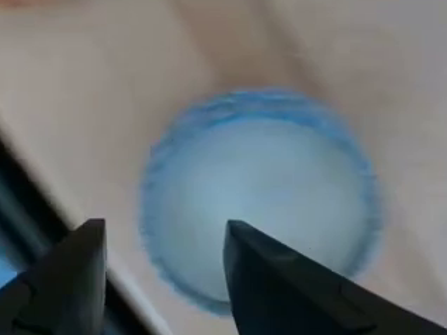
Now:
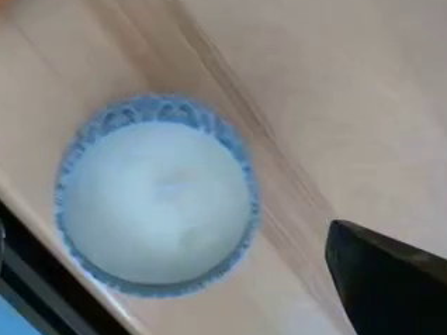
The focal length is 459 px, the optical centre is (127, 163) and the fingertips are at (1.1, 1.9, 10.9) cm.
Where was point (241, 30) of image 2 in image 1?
[329, 21]
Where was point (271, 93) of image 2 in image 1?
[358, 96]
